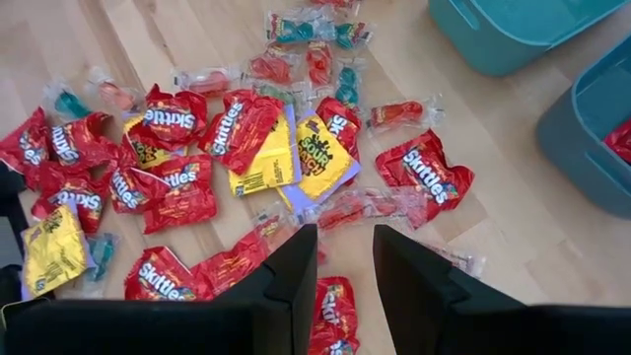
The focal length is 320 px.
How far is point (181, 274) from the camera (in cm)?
31.2
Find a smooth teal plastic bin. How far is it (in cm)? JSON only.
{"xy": [507, 47], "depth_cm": 25.8}
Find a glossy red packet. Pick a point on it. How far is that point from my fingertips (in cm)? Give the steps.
Where the fingertips would meet: at (346, 234), depth: about 10.9 cm
Glossy red packet: at (240, 128), depth: about 32.1 cm
Forward = object depth - fingertip depth = 32.1 - 10.9 = 21.2 cm
Right of the fingertips: about -8.7 cm
Down from the fingertips: about -7.0 cm
Total distance = sqrt(forward^2 + right^2 + down^2) = sqrt(21.2^2 + (-8.7)^2 + (-7.0)^2) = 24.0 cm
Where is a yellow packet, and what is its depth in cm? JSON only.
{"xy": [57, 259], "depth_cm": 31.3}
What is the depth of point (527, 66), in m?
0.32
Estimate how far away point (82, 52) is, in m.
0.38
